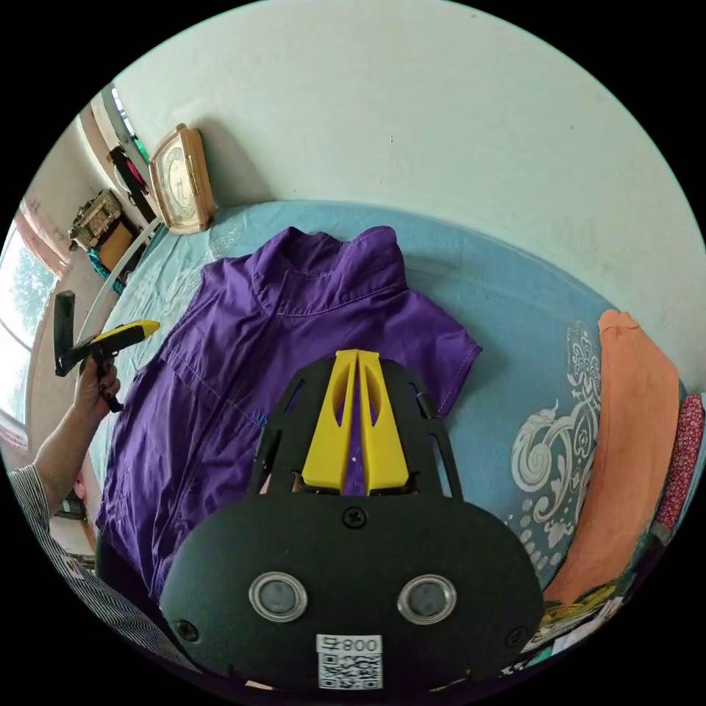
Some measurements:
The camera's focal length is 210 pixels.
The actual distance between the spot at pixel (465, 476) and the spot at pixel (189, 334) is close to 38.2 cm.
Between the spot at pixel (355, 215) and the spot at pixel (451, 346), the distance is 25.2 cm.
The spot at pixel (465, 476) sits 15.0 cm from the camera.
From the viewpoint of this photo, the spot at pixel (451, 346) is 17.9 cm away.
Along the camera's viewing axis, the spot at pixel (355, 215) is 27.8 cm out.
